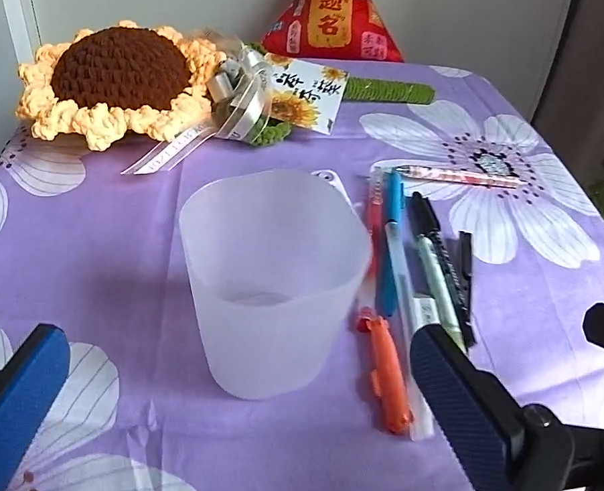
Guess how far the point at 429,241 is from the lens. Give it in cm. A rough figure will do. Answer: Close to 28 cm.
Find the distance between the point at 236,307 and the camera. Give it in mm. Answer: About 135 mm from the camera.
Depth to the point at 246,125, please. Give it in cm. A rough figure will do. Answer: It's roughly 32 cm from the lens.
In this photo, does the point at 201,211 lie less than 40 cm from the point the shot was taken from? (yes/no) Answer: Yes.
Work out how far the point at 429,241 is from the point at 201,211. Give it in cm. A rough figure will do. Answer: 17 cm or so.
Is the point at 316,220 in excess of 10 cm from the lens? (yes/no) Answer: Yes.
